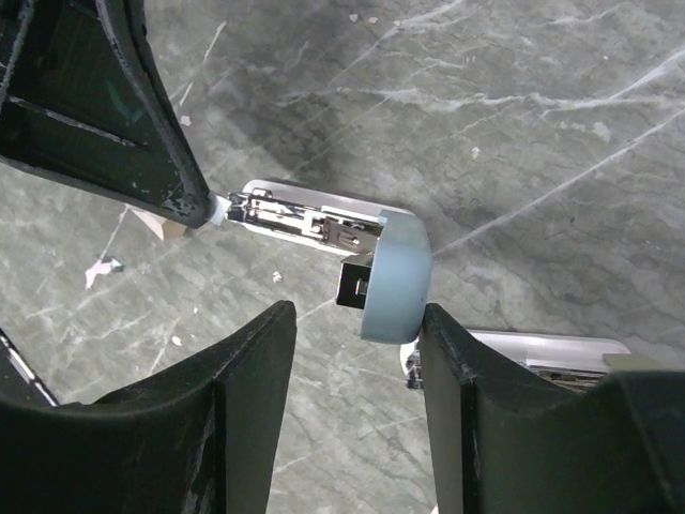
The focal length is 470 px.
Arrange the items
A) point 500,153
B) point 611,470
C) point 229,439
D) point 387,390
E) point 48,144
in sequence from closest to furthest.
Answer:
point 611,470 < point 229,439 < point 48,144 < point 500,153 < point 387,390

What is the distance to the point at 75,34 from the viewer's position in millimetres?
170

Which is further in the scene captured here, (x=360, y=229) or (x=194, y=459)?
(x=360, y=229)

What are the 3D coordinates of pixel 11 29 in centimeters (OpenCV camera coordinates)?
(-10.9, -7.5, 15.9)

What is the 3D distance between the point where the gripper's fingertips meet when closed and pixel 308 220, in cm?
7.9

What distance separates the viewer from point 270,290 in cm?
27.8

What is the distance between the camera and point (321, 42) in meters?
0.24

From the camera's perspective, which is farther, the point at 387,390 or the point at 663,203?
the point at 387,390

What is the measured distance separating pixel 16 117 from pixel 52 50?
0.089ft

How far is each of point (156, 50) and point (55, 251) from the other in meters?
0.17

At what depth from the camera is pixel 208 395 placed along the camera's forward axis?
79 mm

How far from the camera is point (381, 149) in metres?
0.24

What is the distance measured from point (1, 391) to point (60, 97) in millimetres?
348

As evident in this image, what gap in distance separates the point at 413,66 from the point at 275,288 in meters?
0.14

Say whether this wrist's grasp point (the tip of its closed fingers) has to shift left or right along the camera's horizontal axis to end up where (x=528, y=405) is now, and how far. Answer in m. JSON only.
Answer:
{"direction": "right", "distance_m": 0.022}

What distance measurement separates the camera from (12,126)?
174 millimetres

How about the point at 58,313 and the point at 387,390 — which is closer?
the point at 387,390

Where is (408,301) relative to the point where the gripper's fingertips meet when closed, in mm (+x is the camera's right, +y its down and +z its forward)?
(13, -6, -27)

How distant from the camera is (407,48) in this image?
224mm

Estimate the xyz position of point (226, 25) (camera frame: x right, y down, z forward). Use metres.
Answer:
(-0.066, -0.132, 0.268)

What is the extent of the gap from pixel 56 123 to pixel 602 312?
0.774 ft

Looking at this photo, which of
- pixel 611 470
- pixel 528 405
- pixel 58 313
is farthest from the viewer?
pixel 58 313

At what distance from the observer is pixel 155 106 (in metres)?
0.18

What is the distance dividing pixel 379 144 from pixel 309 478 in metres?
0.20

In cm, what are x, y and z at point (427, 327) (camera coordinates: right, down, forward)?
(2.3, 1.9, 12.4)

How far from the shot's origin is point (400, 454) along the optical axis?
0.834ft

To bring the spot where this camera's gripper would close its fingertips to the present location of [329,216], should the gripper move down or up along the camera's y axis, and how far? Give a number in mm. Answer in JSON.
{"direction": "up", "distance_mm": 37}
